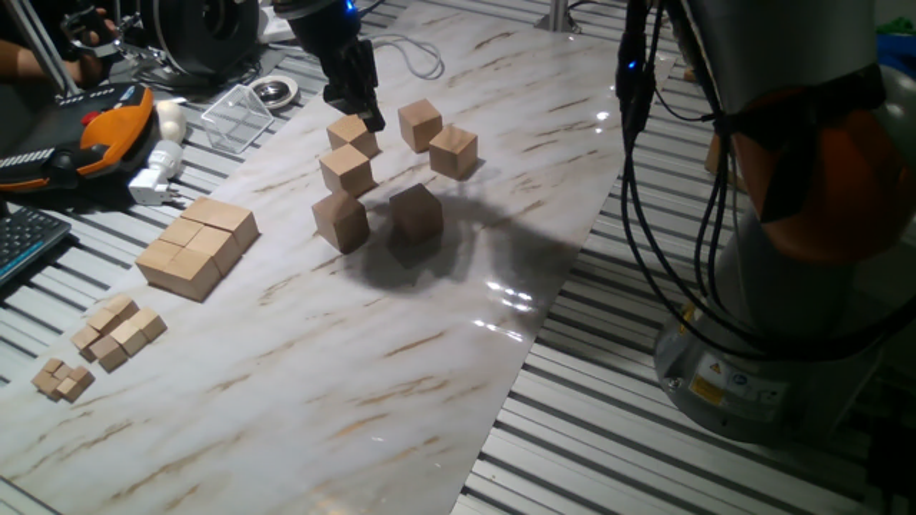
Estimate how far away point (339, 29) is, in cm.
72.9
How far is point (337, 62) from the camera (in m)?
0.749
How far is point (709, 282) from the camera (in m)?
0.711
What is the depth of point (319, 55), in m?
0.744
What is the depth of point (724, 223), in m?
0.720
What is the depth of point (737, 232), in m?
0.696
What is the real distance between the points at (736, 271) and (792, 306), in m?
0.063
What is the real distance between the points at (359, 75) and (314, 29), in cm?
8.1
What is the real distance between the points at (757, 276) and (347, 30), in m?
0.512
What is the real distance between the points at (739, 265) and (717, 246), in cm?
3.7
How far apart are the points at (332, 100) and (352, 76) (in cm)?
4.3
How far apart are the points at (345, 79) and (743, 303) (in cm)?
50.3
